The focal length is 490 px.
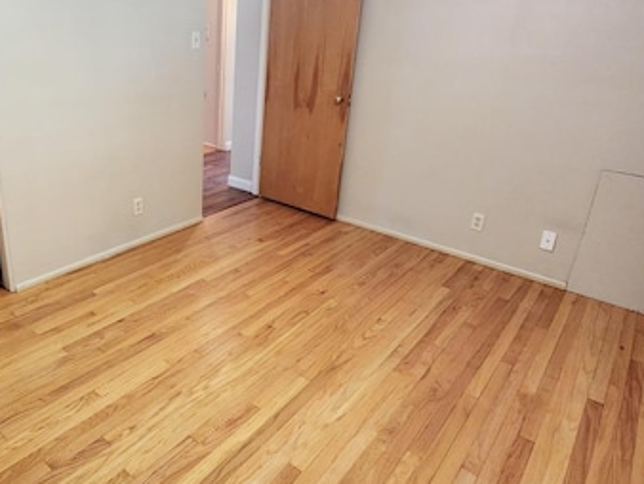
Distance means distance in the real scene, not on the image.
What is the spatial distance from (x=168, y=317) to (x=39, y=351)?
0.62 metres

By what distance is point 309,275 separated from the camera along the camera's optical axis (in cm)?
298

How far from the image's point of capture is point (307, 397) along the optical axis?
6.69 ft

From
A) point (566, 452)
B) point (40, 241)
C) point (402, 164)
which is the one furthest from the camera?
point (402, 164)

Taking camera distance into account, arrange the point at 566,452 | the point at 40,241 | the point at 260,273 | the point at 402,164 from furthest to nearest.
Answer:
the point at 402,164, the point at 260,273, the point at 40,241, the point at 566,452

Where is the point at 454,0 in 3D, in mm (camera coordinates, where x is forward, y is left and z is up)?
(2995, -737, 1426)

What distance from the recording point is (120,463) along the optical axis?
160cm

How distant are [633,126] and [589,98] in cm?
24

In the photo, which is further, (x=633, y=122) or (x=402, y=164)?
(x=402, y=164)

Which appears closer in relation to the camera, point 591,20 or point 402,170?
point 591,20

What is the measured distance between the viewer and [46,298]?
2360 millimetres

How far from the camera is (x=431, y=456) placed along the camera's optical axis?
1891 millimetres

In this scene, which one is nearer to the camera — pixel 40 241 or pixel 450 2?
pixel 40 241

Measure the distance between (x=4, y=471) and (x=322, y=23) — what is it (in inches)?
122

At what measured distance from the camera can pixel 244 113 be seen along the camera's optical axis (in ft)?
13.2

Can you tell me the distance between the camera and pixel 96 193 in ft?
8.66

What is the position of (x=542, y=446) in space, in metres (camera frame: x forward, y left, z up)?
(2.02, -0.74, -0.71)

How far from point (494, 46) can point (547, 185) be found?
33.3 inches

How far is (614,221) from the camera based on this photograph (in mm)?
2997

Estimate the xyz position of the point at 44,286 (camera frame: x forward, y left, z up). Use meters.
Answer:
(2.46, 1.53, -0.25)

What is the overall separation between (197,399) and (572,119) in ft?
7.98

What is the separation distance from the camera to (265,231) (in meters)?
3.51

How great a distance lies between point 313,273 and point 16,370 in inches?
66.6
